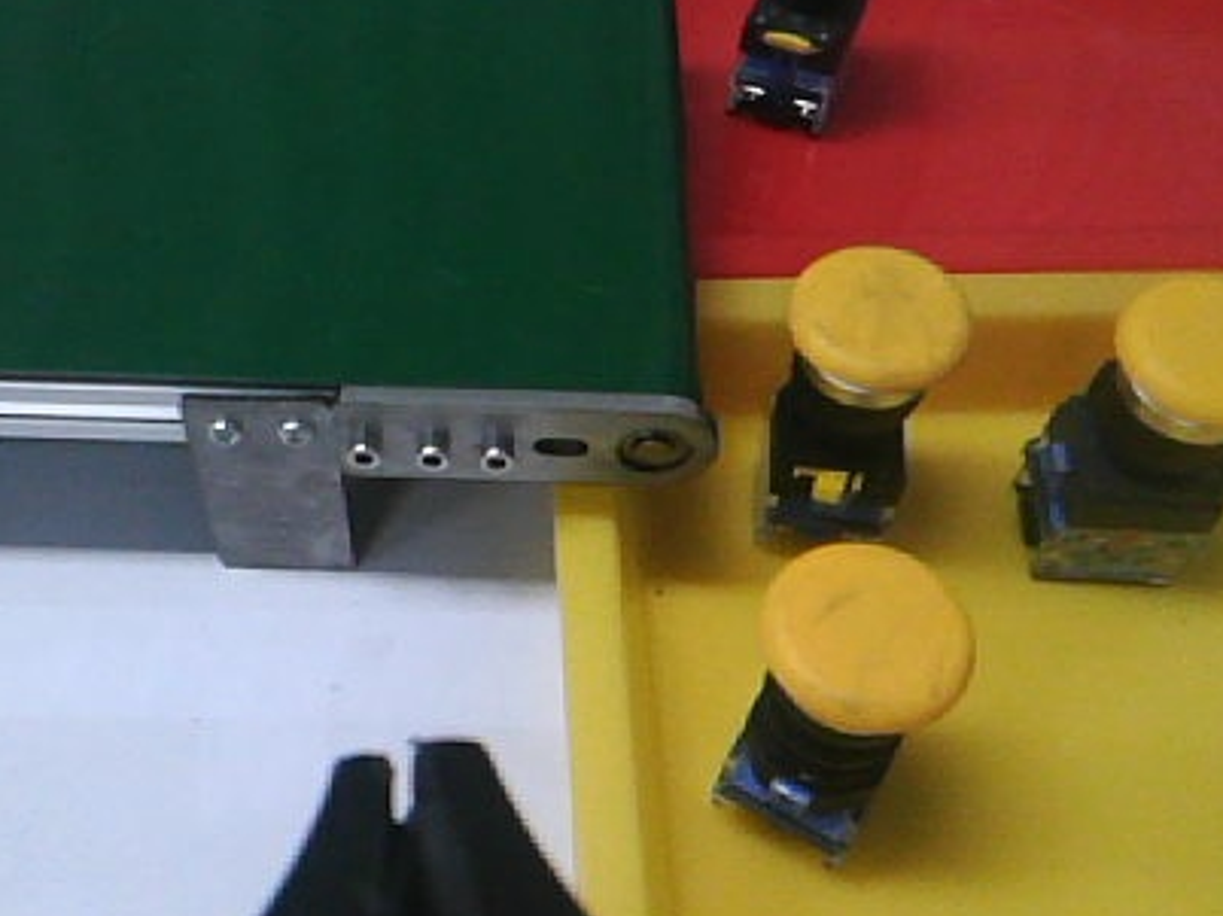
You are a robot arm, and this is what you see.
For the yellow cap at (865,637), the width is 4cm.
